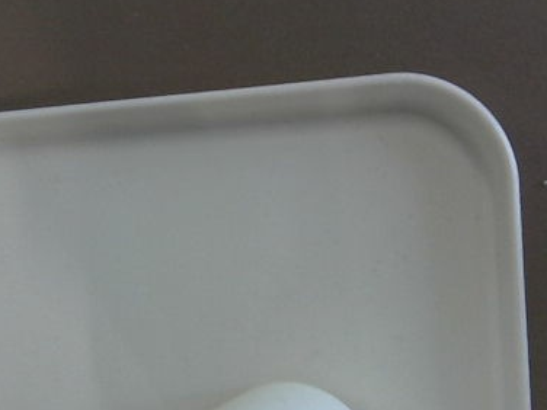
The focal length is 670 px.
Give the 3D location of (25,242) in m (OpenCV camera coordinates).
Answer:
(-0.087, 0.013, 0.239)

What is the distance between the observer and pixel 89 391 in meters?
0.236

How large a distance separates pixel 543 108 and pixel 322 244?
0.262 feet

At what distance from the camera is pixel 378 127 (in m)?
0.211

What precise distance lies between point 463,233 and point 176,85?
10.5 cm

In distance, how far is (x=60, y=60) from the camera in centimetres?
23.6

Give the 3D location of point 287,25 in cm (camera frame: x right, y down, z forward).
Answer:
(0.5, -5.8, 21.9)

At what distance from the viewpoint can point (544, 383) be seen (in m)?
0.205

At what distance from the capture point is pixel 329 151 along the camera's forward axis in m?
0.215

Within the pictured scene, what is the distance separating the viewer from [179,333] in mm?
228

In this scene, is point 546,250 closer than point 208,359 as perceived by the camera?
Yes

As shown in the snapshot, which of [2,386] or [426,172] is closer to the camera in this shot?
[426,172]

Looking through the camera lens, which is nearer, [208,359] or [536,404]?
[536,404]

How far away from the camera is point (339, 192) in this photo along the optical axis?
0.215 m

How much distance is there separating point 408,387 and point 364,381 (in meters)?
0.014

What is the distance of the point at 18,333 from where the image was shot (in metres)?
0.241

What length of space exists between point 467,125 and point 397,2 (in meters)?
0.046

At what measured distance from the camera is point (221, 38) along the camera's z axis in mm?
223

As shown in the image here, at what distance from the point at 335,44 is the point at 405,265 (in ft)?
0.242

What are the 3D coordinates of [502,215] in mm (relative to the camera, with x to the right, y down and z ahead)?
(69, 3, 200)

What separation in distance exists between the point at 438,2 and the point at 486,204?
0.064 metres
